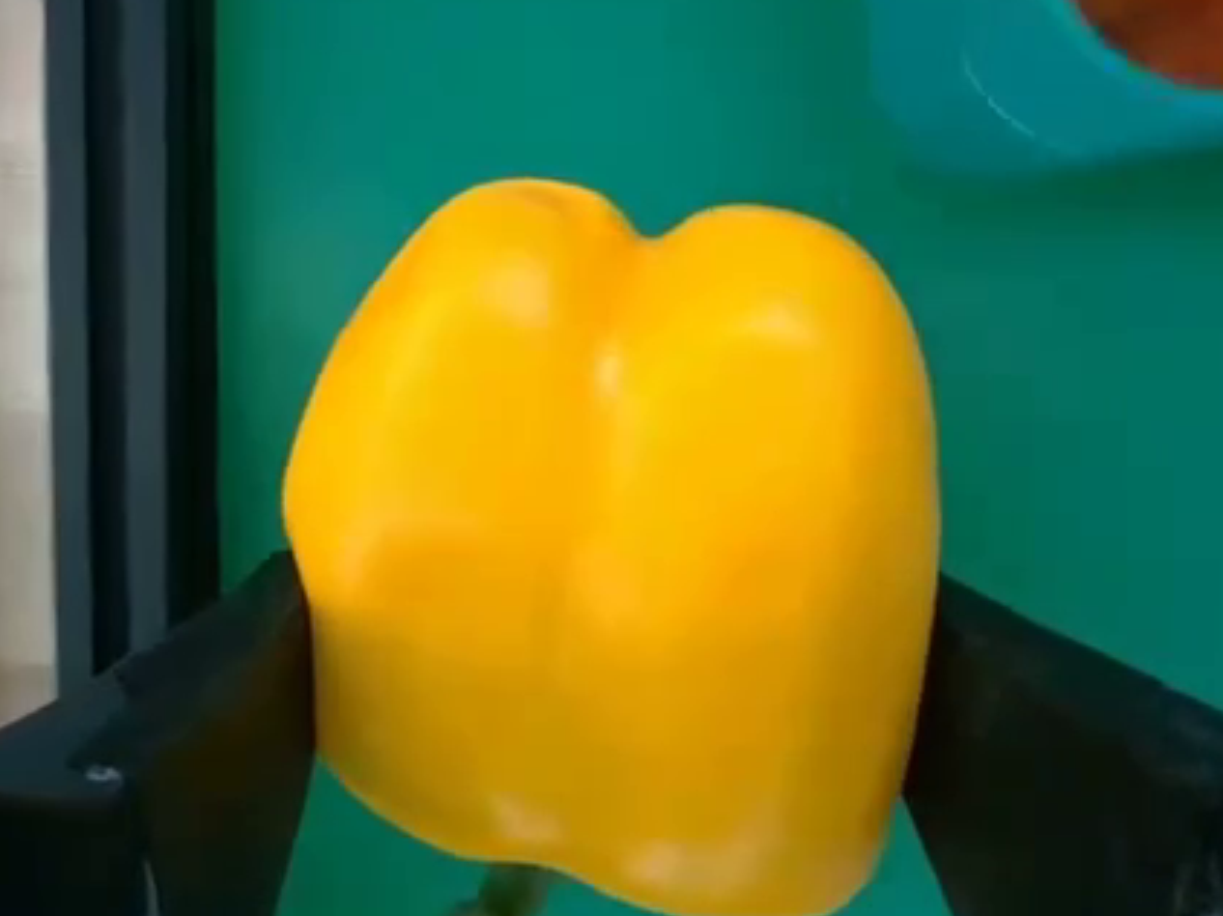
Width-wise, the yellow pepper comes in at 5.9 cm.
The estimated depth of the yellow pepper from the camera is 7.7 cm.
